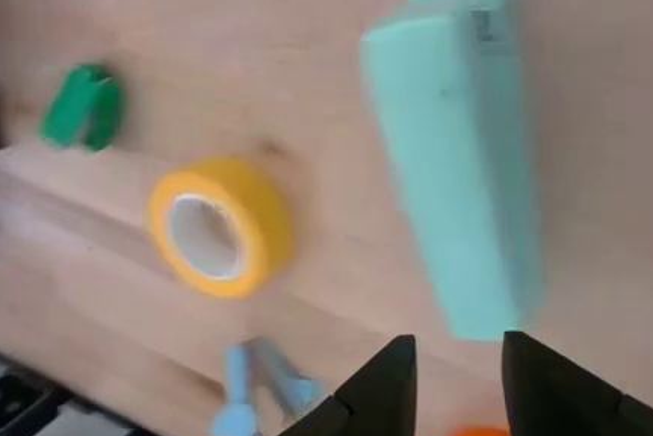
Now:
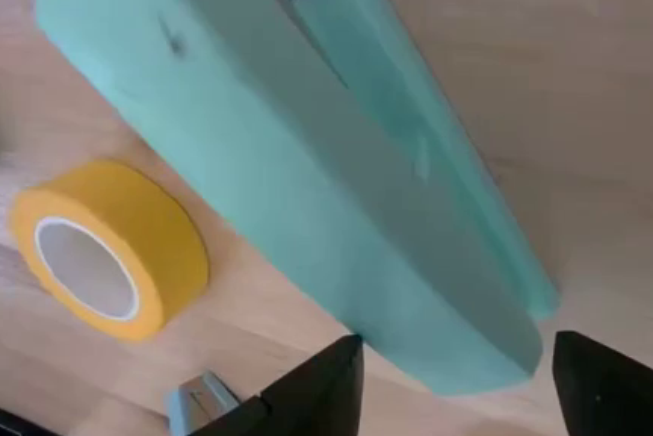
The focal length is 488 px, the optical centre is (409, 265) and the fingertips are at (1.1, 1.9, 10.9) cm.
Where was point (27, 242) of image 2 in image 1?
[162, 211]
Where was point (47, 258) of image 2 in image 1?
[174, 224]
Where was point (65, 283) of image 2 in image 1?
[179, 246]
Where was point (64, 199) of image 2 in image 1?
[210, 180]
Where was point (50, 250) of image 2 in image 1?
[178, 218]
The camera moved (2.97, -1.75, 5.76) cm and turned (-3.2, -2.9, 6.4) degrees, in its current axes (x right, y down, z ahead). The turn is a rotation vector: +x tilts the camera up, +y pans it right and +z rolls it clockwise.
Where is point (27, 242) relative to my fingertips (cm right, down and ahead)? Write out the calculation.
Match in image 1: (162, 211)
Lens distortion: small
Without the rotation = (162, 211) rotated by (3.2, 2.9, -6.4) degrees = (185, 211)
Shift in x = 185 - 27 = 158 px
Pixels from centre = 185 - 409 = -224 px
Depth = (focal length · move right - pixels from centre · move ahead) / shift = (488 · 2.97 - (-224) · 5.76) / 158 = (1449.36 - (-1290.24)) / 158 = 2739.6 / 158 = 17.3 cm
Right of the camera ≈ -13.7 cm
Down from the camera ≈ -0.8 cm
From the fingertips = (right, down, depth) - fingertips = (-13.7, -0.8, 17.3) - (1.1, 1.9, 10.9) = (-14.8, -2.7, 6.4) cm
Between the fingers? no
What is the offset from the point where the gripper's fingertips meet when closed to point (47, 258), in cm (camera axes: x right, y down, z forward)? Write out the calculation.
Match in image 1: (174, 224)
Lens distortion: small
Without the rotation = (174, 224) rotated by (3.2, 2.9, -6.4) degrees = (198, 222)
Shift in x = 198 - 47 = 151 px
Pixels from centre = 198 - 409 = -211 px
Depth = (focal length · move right - pixels from centre · move ahead) / shift = (488 · 2.97 - (-211) · 5.76) / 151 = (1449.36 - (-1215.36)) / 151 = 2664.72 / 151 = 17.6 cm
Right of the camera ≈ -13.2 cm
Down from the camera ≈ -0.3 cm
From the fingertips = (right, down, depth) - fingertips = (-13.2, -0.3, 17.6) - (1.1, 1.9, 10.9) = (-14.3, -2.2, 6.7) cm
Between the fingers? no
